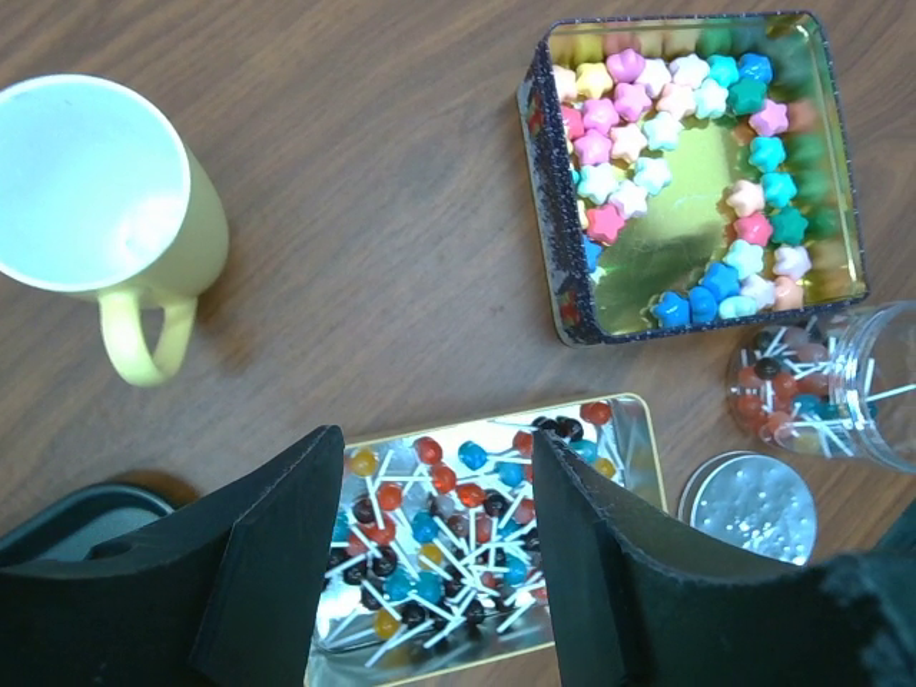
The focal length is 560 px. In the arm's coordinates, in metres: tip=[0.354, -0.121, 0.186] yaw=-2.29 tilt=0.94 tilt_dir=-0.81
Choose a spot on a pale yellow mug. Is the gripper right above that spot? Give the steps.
Pale yellow mug: pixel (112, 218)
Spot straight below the gripper: (413, 419)
Offset right in the picture ≈ -0.155 m
Offset up in the picture ≈ 0.103 m
Picture right, in the arm's axes = (cos(yaw), sin(yaw)) = (cos(-2.29), sin(-2.29)) = (-0.659, -0.752)
Picture up, in the arm's axes = (-sin(yaw), cos(yaw)) = (0.752, -0.659)
Move = offset right × picture right + offset up × picture up = -0.155 × (-0.659, -0.752) + 0.103 × (0.752, -0.659) = (0.180, 0.049) m
Target = tip + move = (0.354, -0.121) + (0.180, 0.049) = (0.534, -0.072) m
Distance to move = √(0.180² + 0.049²) = 0.187 m
Lined up (within 0.02 m)? 0.187 ≥ 0.02, so no
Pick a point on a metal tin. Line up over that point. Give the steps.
Metal tin: pixel (660, 254)
Spot straight below the gripper: (413, 419)
Offset right in the picture ≈ 0.152 m
Offset up in the picture ≈ 0.101 m
Picture right, in the arm's axes = (cos(yaw), sin(yaw)) = (cos(-2.29), sin(-2.29)) = (-0.659, -0.752)
Picture up, in the arm's axes = (-sin(yaw), cos(yaw)) = (0.752, -0.659)
Move = offset right × picture right + offset up × picture up = 0.152 × (-0.659, -0.752) + 0.101 × (0.752, -0.659) = (-0.024, -0.181) m
Target = tip + move = (0.354, -0.121) + (-0.024, -0.181) = (0.330, -0.302) m
Distance to move = √((-0.024)² + (-0.181)²) = 0.183 m
Lined up to begin with (within 0.02 m)? 0.183 ≥ 0.02, so no
